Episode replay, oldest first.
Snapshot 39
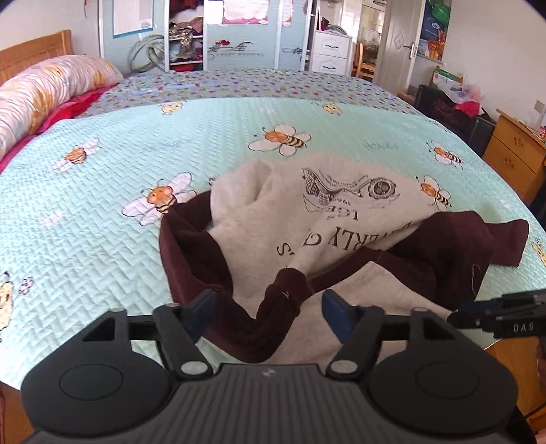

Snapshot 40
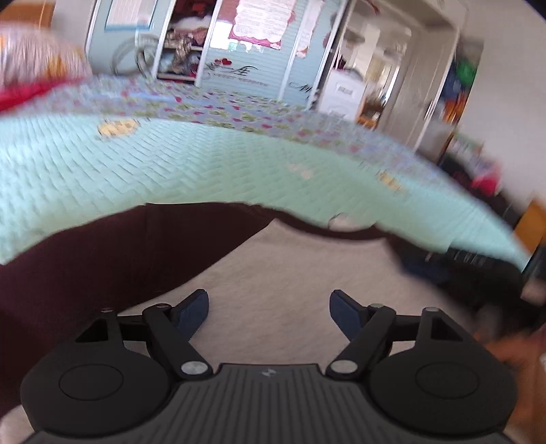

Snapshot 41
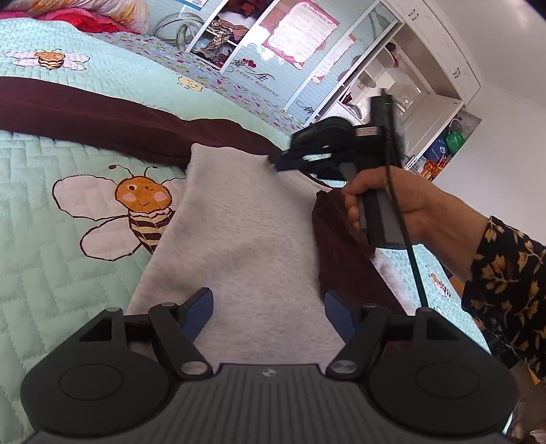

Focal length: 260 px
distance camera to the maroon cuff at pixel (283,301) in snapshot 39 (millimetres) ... 182
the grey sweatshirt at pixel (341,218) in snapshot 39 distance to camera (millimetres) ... 285
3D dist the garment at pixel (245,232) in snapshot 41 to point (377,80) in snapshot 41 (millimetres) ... 2961
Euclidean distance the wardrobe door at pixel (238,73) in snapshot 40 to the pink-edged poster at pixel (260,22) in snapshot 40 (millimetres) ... 477
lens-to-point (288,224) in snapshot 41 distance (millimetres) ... 282
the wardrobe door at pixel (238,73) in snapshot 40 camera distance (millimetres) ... 1720
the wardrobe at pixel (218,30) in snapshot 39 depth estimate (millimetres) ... 1767
